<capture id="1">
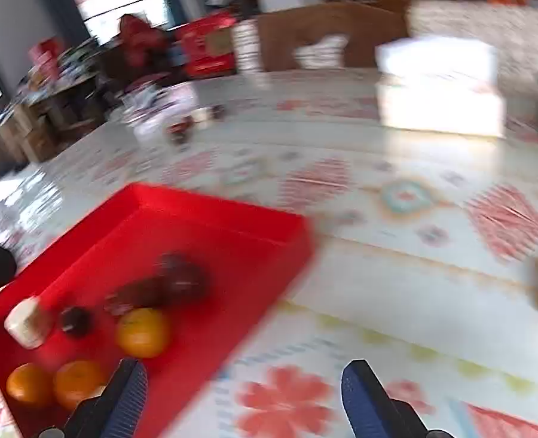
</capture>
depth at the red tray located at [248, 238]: 11.9 in
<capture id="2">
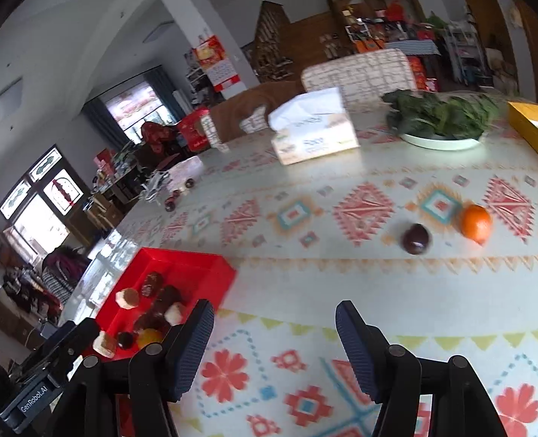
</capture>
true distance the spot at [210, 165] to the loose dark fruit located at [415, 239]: 23.8 in
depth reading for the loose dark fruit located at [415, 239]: 6.6 in
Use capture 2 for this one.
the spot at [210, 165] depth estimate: 26.2 in
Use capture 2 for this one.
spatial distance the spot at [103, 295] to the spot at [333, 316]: 19.9 in
